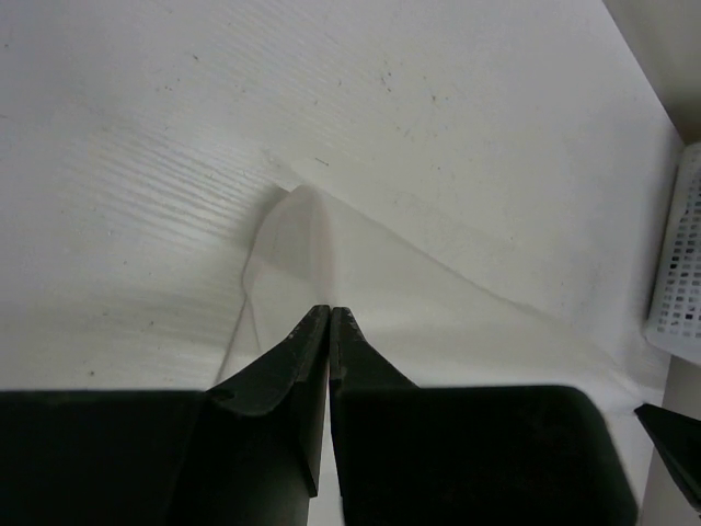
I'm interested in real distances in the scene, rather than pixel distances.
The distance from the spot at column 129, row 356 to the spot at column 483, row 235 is 24.8 centimetres.
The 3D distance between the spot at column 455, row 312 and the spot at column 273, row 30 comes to 21.2 centimetres.
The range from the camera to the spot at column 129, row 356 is 17.6 centimetres.
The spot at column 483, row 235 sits 31.8 centimetres from the camera.
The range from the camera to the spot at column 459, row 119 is 28.8 centimetres.
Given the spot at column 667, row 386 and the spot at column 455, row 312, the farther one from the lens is the spot at column 667, row 386.
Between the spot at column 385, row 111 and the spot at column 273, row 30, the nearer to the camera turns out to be the spot at column 273, row 30.
